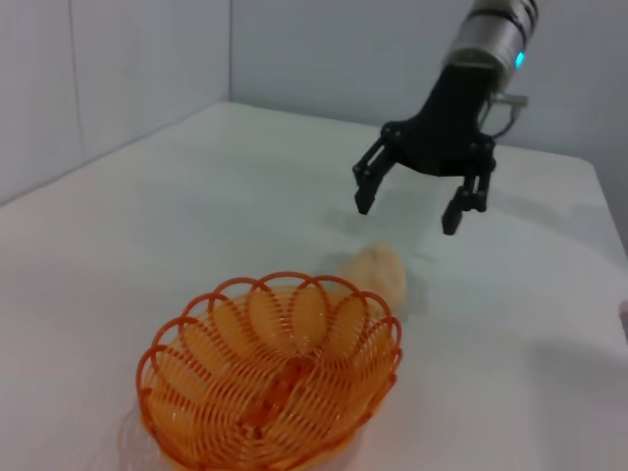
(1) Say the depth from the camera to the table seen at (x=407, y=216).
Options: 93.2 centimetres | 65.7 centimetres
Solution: 65.7 centimetres
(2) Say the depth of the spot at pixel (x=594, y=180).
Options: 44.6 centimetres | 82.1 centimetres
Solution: 82.1 centimetres
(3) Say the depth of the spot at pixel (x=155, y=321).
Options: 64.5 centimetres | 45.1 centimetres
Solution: 45.1 centimetres
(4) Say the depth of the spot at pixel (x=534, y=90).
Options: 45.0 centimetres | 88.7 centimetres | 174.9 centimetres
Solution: 88.7 centimetres
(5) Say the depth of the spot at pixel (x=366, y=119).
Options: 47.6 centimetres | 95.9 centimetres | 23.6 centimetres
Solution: 95.9 centimetres
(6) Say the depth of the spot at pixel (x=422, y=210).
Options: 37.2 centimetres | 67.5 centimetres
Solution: 67.5 centimetres
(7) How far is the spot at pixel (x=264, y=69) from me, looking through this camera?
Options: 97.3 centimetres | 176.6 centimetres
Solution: 97.3 centimetres
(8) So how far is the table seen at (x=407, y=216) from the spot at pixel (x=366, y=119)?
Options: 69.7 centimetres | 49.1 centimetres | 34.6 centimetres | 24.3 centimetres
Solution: 34.6 centimetres
